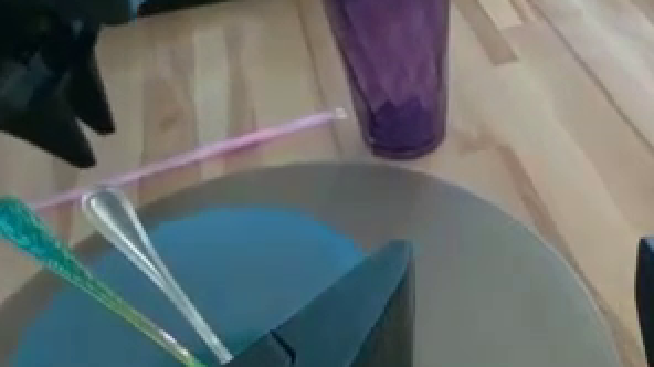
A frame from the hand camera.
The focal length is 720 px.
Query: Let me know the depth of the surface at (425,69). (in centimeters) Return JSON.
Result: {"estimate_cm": 46.7}
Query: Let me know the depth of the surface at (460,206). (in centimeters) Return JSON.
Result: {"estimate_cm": 47.4}
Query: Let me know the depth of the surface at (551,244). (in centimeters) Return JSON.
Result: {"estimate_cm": 43.7}
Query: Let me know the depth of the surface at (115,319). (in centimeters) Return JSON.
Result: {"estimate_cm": 40.7}
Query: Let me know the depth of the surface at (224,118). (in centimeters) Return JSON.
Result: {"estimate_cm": 59.2}
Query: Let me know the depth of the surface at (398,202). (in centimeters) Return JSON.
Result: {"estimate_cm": 48.7}
